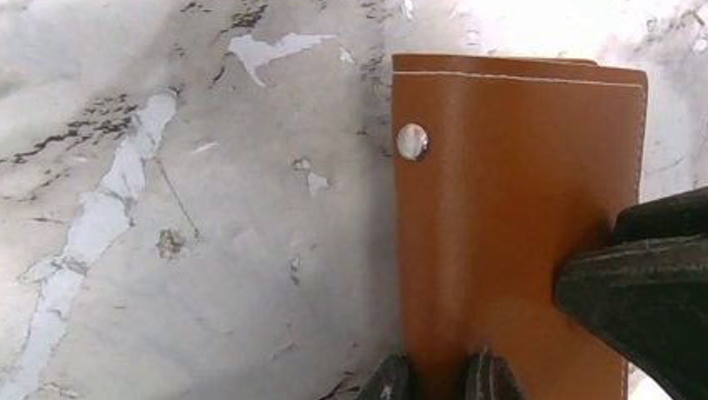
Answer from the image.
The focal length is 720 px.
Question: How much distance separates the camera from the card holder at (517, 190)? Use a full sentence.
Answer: The camera depth at the card holder at (517, 190) is 145 mm.

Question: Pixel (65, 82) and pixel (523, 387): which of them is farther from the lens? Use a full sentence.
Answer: From the camera's viewpoint, the farther of pixel (65, 82) and pixel (523, 387) is pixel (523, 387).

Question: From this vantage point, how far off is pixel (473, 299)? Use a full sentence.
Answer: From the viewpoint of this photo, pixel (473, 299) is 145 mm away.

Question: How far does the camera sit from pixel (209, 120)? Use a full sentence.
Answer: The distance between the lens and pixel (209, 120) is 141 mm.

